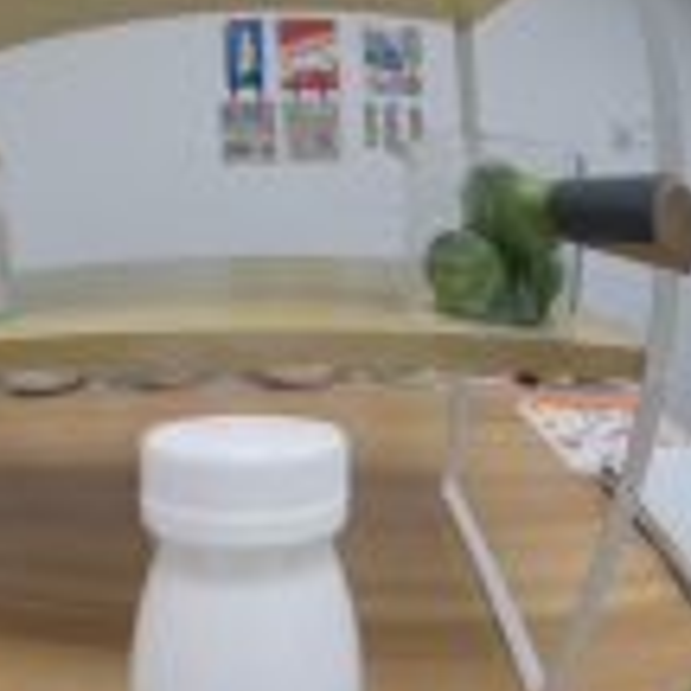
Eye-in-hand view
Compared with the two-level wooden shelf rack at (156,323), is the wooden table at (92,534) closer to the camera?
no
From where this photo was taken, how far away is the dark bottle at (617,220)? Roughly is fine.
about 111 mm
How far is the spot at pixel (201,143) from where the picture was taken? Roughly is fine.
about 1848 mm
Tell me the distance from the viewpoint to the spot at pixel (585,675). Roughly is fine.
about 219 mm
Give the depth of the spot at pixel (252,227) relative to the camera. Roughly is fine.
about 1944 mm
The wooden table at (92,534) is how far from the two-level wooden shelf rack at (156,323)? Roughly is fine.
about 224 mm
Depth to the spot at pixel (636,169), please. Roughly is fine.
about 2034 mm
